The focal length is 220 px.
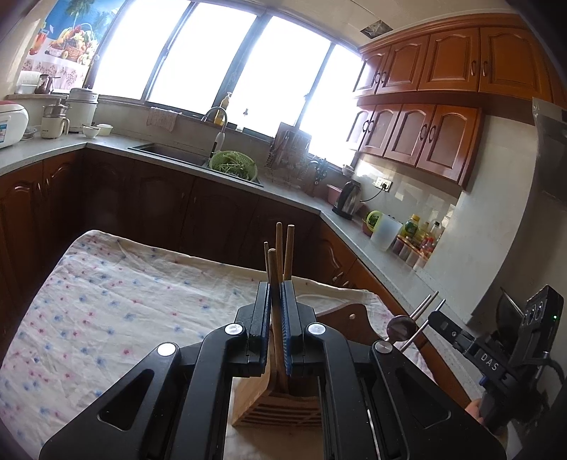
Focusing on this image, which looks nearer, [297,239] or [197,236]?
[197,236]

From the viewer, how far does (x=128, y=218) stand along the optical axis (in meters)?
1.045

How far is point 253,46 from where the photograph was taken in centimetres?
132.4

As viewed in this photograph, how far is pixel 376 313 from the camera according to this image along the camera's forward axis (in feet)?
1.699

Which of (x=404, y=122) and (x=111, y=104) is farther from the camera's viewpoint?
(x=111, y=104)

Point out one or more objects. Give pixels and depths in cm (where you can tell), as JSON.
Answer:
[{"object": "wooden stick", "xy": [272, 280]}, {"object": "wooden holder", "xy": [280, 407], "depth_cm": 15.1}, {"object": "flowered cloth", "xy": [117, 301], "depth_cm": 26.9}]

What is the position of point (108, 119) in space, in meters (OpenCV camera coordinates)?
(-1.299, -0.894, 1.188)

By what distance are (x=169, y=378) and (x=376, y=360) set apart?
7.0cm

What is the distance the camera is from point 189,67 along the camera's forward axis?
1322 mm

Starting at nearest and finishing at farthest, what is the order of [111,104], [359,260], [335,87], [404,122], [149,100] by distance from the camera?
[359,260], [404,122], [111,104], [149,100], [335,87]

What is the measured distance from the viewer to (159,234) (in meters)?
1.128

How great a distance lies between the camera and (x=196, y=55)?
4.208 feet

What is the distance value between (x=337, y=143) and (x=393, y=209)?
0.825 metres

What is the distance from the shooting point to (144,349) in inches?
8.91

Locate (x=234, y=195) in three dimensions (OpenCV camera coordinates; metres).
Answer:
(-0.196, -0.193, 1.113)

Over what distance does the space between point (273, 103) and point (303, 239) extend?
1.161 m

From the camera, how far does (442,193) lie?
0.992m

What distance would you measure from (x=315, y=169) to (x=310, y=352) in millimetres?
1571
